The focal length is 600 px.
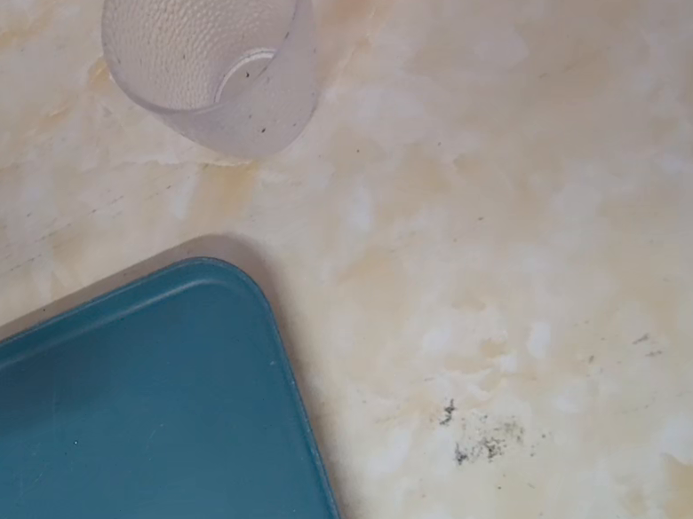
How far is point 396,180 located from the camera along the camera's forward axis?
0.875ft

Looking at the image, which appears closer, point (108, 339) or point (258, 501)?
point (258, 501)

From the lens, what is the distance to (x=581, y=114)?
261 mm

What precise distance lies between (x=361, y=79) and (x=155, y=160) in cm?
10.3

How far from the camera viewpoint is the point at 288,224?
10.62 inches

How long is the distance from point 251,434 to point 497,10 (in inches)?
7.73

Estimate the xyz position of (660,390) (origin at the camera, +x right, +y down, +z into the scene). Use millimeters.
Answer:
(109, 45, 238)

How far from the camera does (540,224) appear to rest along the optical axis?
0.255 m

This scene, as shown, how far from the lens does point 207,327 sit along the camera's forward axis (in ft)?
0.862

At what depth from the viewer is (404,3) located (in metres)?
0.281

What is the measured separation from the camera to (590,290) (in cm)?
24.8

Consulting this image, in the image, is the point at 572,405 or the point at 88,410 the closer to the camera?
the point at 572,405

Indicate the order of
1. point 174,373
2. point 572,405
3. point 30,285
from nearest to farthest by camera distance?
point 572,405 < point 174,373 < point 30,285

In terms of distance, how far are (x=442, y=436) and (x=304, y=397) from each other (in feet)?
0.187

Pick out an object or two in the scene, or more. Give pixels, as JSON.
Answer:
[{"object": "dimpled frosted glass", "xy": [211, 30]}]

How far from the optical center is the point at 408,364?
251 millimetres

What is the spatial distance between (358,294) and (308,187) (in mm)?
51

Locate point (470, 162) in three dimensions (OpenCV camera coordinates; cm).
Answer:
(4.7, -3.6, 26.4)
